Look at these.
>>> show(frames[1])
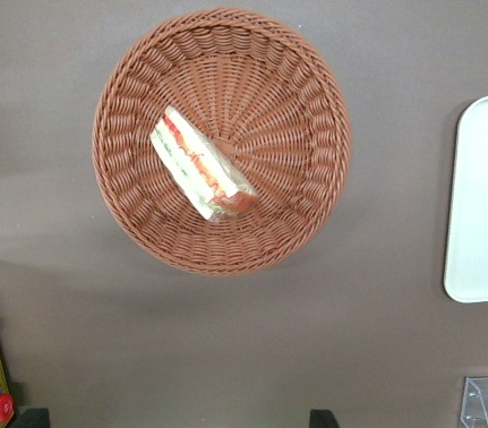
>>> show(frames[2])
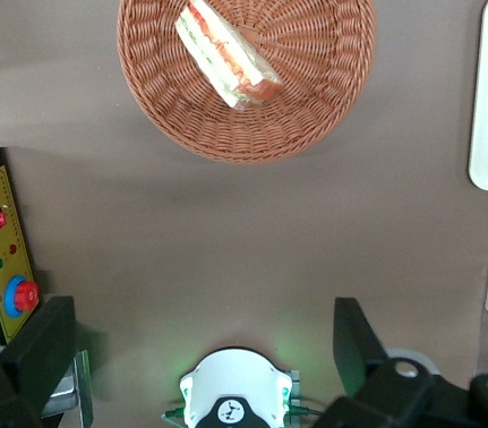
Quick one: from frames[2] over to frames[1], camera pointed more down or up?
up

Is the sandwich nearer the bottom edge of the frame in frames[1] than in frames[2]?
yes

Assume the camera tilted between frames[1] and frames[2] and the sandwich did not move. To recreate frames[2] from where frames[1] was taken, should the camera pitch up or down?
down

